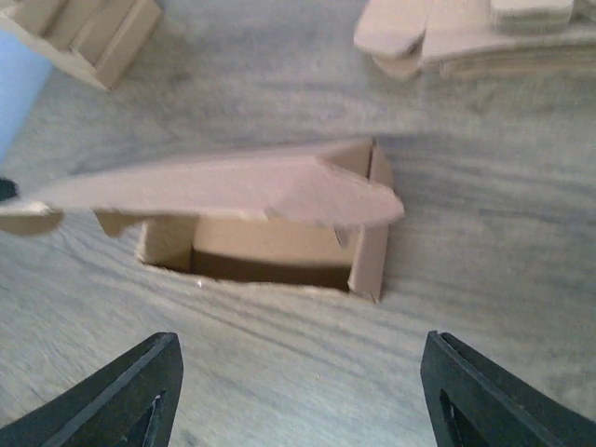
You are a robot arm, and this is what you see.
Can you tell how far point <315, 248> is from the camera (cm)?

Roughly 27.9 centimetres from the viewpoint.

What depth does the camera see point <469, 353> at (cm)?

It's 7.7 centimetres away.

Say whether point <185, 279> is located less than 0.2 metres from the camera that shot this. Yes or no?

No

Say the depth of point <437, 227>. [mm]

Roughly 244 millimetres.

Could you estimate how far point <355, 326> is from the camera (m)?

I'd estimate 0.246 metres.

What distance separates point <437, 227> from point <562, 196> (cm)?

I'd say 7.4 centimetres.

